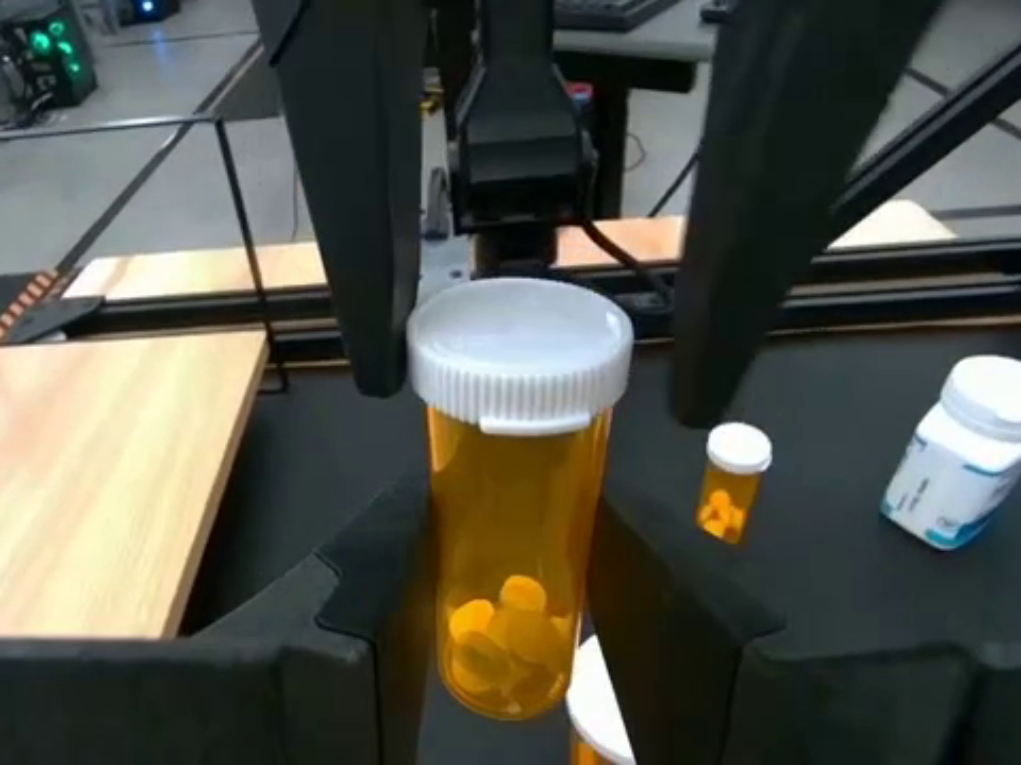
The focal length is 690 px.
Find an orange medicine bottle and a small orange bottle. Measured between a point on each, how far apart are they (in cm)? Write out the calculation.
Orange medicine bottle: at (513, 530), depth: about 8.4 cm
Small orange bottle: at (734, 487), depth: about 30.9 cm
Offset in the image plane: about 12.6 cm
Depth offset = 30.9 - 8.4 = 22.5 cm
Total distance = sqrt(offset in the image plane^2 + depth offset^2) = sqrt(12.6^2 + 22.5^2) = 25.8 cm
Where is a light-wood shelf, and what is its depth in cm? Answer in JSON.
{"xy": [35, 468], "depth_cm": 35.2}
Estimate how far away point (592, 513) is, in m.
0.089
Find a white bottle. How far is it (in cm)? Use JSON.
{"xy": [968, 451], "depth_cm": 29.3}
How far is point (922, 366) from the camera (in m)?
0.420
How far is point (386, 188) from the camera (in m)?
0.071
